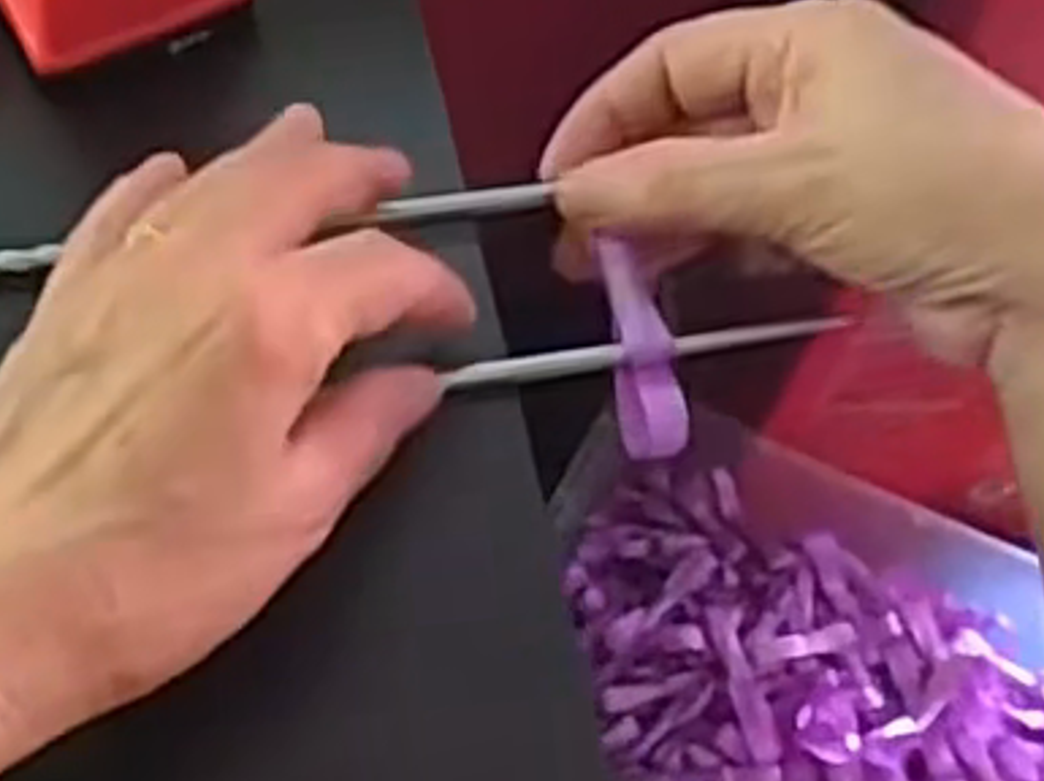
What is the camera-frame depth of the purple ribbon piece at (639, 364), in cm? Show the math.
Edge pixels: (622, 242), (649, 463)
Real size across the view ≈ 5.3 cm
Size in pixels = sqrt((649 - 622)^2 + (463 - 242)^2) = 223 px
Focal length ≈ 1620 px
Distance = focal length * real size / size in pixels = 1620 * 5.3 / 223 = 38.5 cm
